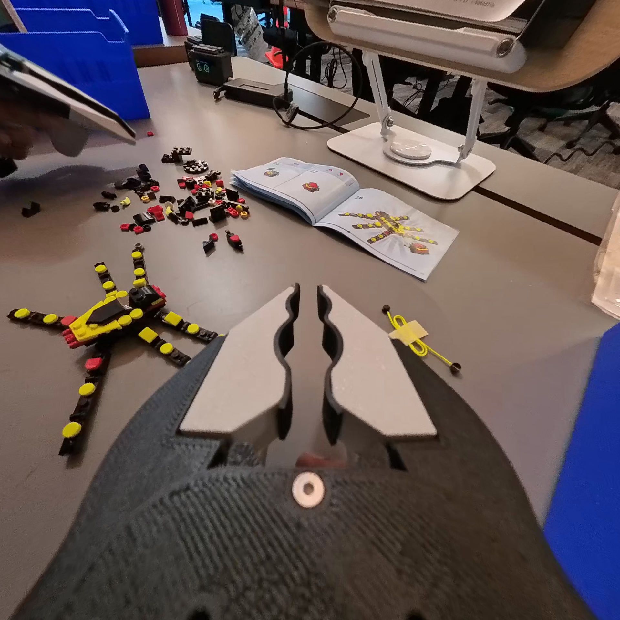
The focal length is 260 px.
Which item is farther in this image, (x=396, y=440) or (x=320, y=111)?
(x=320, y=111)

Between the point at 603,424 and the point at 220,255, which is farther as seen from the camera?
the point at 220,255

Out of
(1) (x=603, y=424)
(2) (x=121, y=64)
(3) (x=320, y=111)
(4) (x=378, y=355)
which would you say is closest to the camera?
(4) (x=378, y=355)

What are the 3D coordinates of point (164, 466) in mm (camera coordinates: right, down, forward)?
(-32, 34, 57)

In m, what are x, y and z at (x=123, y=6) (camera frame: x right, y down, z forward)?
(-0.418, -0.680, 0.583)

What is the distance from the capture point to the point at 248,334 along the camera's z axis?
0.315 feet

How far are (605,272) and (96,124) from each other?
0.558m

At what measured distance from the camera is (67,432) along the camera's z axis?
0.479ft

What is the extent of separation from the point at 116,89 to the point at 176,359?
47.6cm

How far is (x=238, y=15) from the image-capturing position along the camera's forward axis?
2460mm

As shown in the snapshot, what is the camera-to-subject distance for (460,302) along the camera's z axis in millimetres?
234

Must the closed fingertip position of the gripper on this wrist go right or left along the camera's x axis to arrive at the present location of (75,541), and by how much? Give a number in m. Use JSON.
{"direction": "left", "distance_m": 0.042}

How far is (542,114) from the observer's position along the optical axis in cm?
170.5

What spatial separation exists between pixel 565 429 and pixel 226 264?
0.285 m

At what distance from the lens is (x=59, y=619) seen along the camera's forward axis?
0.037m

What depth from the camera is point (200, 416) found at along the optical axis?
2.64 inches

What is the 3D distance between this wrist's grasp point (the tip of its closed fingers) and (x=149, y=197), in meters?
0.265

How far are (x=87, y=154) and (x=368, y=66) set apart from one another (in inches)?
15.58

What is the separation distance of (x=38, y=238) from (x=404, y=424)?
358 millimetres

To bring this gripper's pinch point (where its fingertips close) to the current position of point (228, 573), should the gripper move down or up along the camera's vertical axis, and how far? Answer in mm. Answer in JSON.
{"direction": "down", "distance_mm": 55}

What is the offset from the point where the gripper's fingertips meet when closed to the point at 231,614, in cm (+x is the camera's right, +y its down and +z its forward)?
(-1.1, 5.8, -11.6)

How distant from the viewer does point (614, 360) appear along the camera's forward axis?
0.580 ft

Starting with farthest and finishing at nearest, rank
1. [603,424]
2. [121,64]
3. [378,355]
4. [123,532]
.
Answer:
[121,64]
[603,424]
[378,355]
[123,532]

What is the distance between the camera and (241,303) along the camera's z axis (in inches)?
8.67

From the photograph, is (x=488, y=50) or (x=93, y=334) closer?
(x=93, y=334)

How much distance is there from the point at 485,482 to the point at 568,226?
1.319 ft

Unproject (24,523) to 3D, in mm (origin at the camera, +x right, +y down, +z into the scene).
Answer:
(-143, 107, 130)
